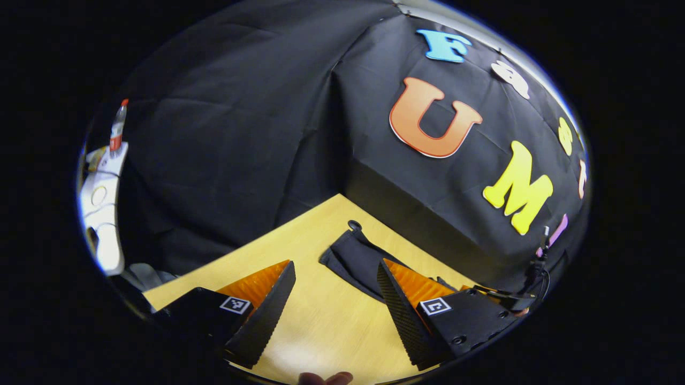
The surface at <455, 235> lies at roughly 541 mm from the camera.
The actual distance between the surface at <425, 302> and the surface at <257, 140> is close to 625 mm.
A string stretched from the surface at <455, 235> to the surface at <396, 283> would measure 606 mm.
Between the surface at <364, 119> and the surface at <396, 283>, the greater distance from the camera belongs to the surface at <364, 119>.
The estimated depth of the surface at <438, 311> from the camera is 55 mm.
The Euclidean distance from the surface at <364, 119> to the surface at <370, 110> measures 44 mm.
